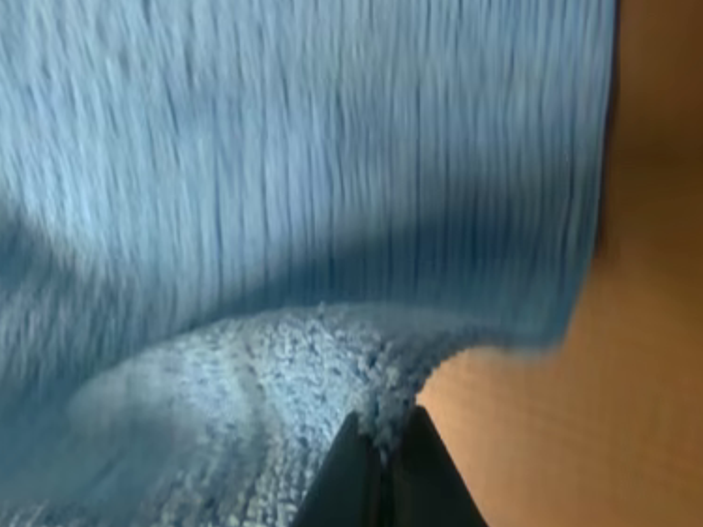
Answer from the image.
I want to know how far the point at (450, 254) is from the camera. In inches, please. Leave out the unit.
6.2
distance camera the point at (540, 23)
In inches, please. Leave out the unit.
5.4
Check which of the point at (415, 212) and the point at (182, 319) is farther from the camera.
point at (182, 319)
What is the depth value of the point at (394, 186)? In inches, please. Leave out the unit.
6.2
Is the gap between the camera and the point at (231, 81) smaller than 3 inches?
No.
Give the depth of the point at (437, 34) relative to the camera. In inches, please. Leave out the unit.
5.7
